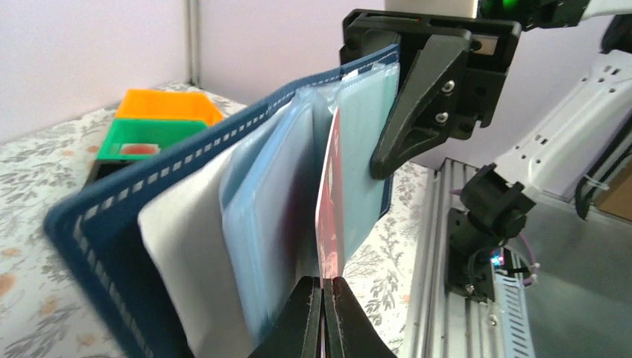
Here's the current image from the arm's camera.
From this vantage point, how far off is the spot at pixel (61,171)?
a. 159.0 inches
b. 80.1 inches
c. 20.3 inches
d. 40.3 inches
c. 20.3 inches

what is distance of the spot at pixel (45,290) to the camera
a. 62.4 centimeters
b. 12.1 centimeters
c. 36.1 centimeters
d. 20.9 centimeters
c. 36.1 centimeters

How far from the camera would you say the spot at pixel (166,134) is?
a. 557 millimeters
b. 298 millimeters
a. 557 millimeters

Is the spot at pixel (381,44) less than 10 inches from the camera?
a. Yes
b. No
a. Yes

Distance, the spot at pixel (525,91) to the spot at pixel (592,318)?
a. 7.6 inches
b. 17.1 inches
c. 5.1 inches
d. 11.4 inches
b. 17.1 inches

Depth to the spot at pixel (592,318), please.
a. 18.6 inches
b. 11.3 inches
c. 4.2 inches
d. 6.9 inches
a. 18.6 inches

